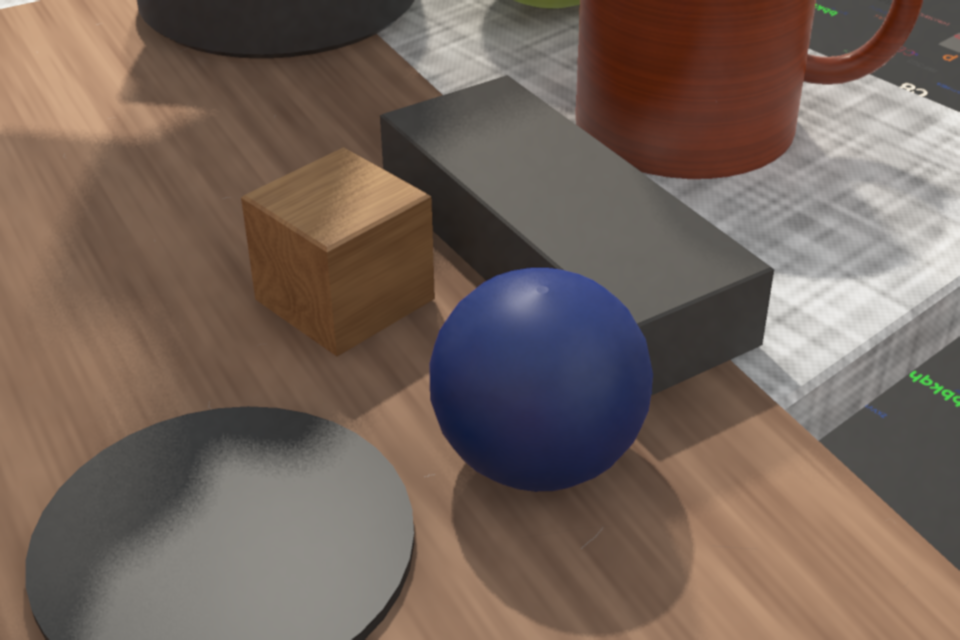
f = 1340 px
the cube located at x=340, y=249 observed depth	0.373m.
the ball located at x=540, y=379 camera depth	0.314m.
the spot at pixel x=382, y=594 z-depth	0.319m.
